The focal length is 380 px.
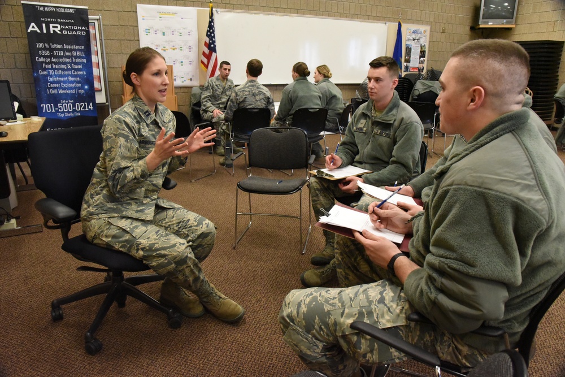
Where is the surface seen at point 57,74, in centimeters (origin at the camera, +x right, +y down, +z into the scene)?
(-278, -140, 473)

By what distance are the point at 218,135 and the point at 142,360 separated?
13.1ft

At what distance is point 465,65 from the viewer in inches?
42.1

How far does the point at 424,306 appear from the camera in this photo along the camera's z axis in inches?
41.2

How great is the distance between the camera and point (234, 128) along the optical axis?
4348 mm

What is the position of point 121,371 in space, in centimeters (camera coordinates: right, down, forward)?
(-71, 80, 169)

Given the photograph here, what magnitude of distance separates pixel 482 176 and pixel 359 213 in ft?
2.44

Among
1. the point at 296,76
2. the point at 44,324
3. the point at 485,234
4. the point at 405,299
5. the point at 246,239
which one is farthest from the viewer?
the point at 296,76

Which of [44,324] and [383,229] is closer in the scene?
[383,229]

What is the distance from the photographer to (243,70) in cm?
629

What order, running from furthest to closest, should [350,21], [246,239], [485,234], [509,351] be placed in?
[350,21] > [246,239] > [485,234] > [509,351]

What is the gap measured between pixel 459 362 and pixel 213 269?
1.71 meters

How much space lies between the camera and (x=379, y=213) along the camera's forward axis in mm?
1511

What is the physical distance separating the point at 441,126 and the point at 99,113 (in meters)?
5.41

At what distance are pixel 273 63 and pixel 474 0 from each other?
4952mm

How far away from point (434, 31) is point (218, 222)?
6.89 metres

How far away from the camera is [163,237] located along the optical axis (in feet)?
5.83

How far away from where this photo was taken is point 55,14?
15.0ft

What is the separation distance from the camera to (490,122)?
1.04 meters

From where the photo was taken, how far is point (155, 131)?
1935 mm

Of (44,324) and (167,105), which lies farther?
(167,105)

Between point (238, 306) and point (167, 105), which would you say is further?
point (167, 105)

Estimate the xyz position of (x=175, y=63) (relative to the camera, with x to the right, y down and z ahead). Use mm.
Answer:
(-1621, -1899, 5801)
